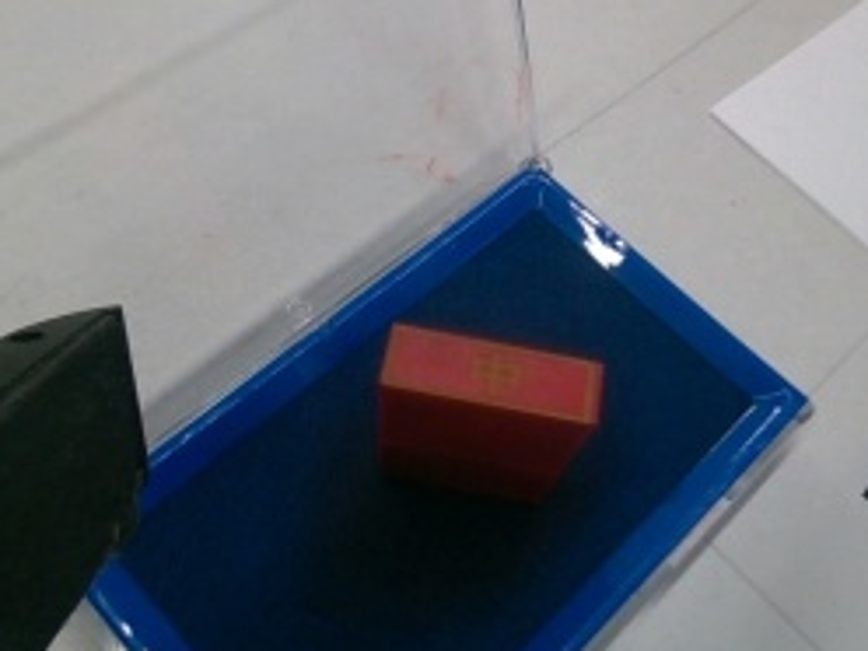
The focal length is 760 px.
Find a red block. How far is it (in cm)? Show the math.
Pixel: (491, 404)
Edge pixels: (380, 396), (590, 437)
Apparent span = sqrt((590 - 380)**2 + (437 - 396)**2) = 214 px
Actual span ~ 3.2 cm
Depth = focal length * actual span / apparent span = 760 * 3.2 / 214 = 11.4 cm
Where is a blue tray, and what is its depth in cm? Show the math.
Pixel: (351, 614)
Edge pixels: (271, 364), (579, 649)
Apparent span = sqrt((579 - 271)**2 + (649 - 364)**2) = 420 px
Actual span ~ 8.1 cm
Depth = focal length * actual span / apparent span = 760 * 8.1 / 420 = 14.7 cm
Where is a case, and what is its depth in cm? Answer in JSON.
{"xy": [250, 169], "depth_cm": 19.2}
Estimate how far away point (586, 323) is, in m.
0.17
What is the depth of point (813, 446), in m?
0.18
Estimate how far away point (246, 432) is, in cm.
15.0
